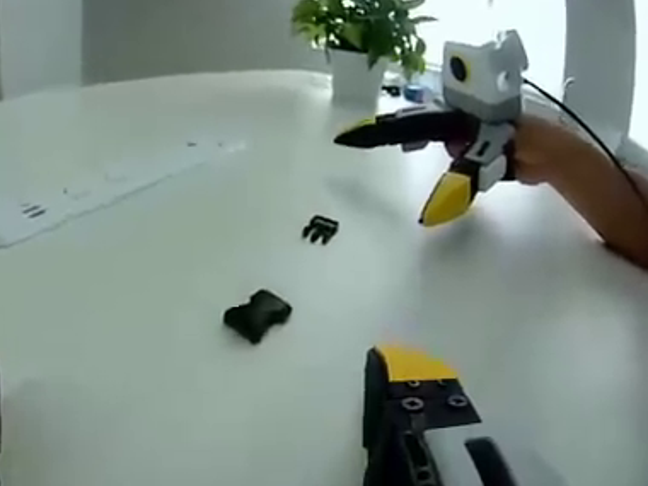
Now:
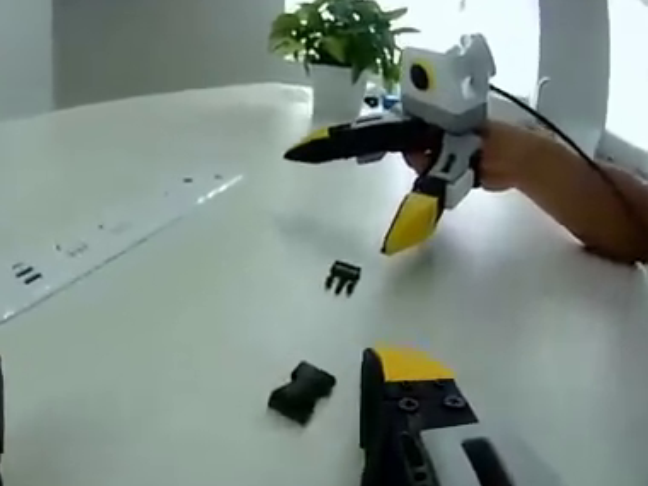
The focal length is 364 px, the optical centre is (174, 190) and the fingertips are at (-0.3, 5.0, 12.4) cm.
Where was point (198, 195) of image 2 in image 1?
[200, 156]
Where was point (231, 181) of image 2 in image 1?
[234, 148]
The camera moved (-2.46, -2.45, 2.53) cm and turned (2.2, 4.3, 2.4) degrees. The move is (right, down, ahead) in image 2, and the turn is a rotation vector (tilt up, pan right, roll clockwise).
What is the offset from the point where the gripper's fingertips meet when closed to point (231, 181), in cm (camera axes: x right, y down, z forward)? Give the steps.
In image 1: (234, 148)
Lens distortion: small
With the camera's turn undone = (234, 148) rotated by (-2.2, -4.3, -2.4) degrees = (205, 161)
Disparity in x = 205 - 231 = -26 px
Pixels from centre = 205 - 174 = 31 px
Depth = (focal length · move right - pixels from centre · move ahead) / disparity = (364 · (-2.46) - 31 · 2.53) / (-26) = (-895.44 - 78.43) / (-26) = -973.87 / (-26) = 37.5 cm
Right of the camera = (x - centre x) · depth / focal length = (231 - 174) · 37.5 / 364 = 5.9 cm
Down from the camera = (y - centre y) · depth / focal length = (181 - 190) · 37.5 / 364 = -0.9 cm
From the fingertips = (right, down, depth) - fingertips = (5.9, -0.9, 37.5) - (-0.3, 5.0, 12.4) = (6.2, -5.9, 25.1) cm
If I closed now, would that point be between the fingertips? no
